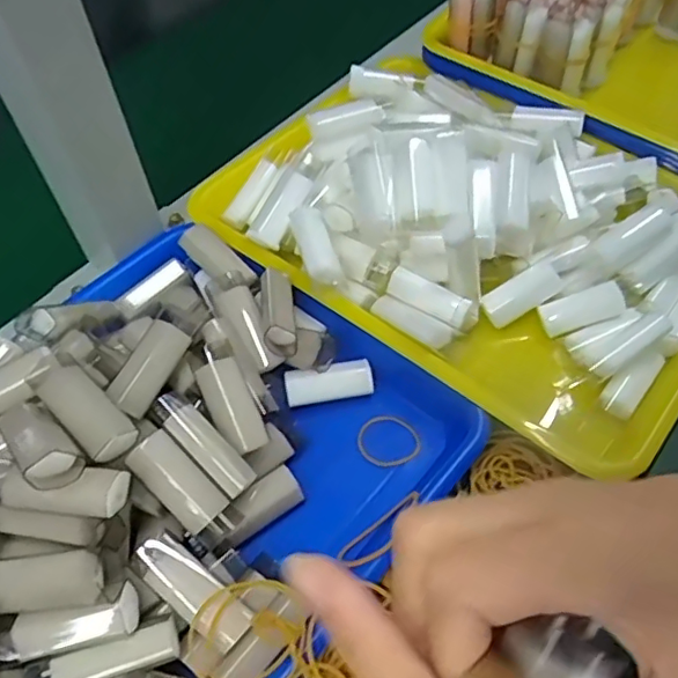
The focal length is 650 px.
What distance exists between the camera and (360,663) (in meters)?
0.165

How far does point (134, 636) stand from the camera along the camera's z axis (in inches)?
10.92

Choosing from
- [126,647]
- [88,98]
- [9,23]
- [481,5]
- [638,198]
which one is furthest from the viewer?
[481,5]

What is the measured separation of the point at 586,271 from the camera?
40.1 centimetres

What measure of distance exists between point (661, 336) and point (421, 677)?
0.275 metres

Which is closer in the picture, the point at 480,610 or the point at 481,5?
the point at 480,610

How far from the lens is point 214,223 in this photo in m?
0.430

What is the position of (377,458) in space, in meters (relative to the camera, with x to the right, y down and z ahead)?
(0.022, 0.067, 0.358)

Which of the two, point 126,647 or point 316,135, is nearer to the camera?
point 126,647

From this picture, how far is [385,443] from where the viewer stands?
36.2cm

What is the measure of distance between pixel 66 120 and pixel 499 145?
256 millimetres

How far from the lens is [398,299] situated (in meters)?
0.382

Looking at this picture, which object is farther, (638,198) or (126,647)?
(638,198)

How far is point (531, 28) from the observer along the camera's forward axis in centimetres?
47.8

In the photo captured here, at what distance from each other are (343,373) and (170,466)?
11.0 centimetres

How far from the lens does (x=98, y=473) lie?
0.291 metres

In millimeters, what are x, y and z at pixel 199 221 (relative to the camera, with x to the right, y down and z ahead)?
(-88, -74, 428)

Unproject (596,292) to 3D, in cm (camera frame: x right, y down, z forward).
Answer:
(15.9, -2.9, 39.0)

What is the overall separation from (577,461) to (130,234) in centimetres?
29.5

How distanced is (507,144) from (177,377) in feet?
0.847

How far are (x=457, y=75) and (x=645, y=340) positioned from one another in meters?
0.266

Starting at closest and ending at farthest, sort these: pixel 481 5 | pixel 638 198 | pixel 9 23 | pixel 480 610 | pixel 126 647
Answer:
1. pixel 480 610
2. pixel 126 647
3. pixel 9 23
4. pixel 638 198
5. pixel 481 5

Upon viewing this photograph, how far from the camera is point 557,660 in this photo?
0.176 meters
